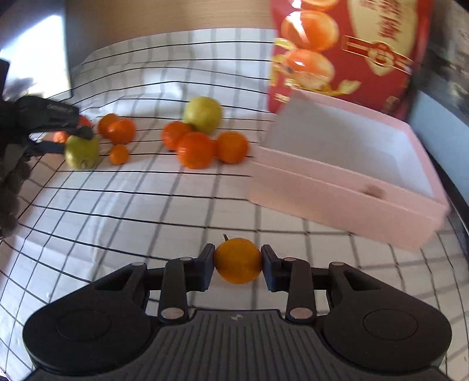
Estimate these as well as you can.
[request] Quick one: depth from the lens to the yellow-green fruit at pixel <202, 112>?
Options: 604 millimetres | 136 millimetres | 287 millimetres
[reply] 287 millimetres
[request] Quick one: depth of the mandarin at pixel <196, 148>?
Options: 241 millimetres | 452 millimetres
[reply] 241 millimetres
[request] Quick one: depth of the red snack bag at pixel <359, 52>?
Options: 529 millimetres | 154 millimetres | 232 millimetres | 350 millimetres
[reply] 232 millimetres
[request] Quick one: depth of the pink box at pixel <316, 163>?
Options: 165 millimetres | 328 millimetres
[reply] 165 millimetres
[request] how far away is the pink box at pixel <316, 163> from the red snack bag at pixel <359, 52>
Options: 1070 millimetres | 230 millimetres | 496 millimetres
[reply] 230 millimetres
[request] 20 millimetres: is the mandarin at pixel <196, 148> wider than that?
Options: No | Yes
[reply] Yes
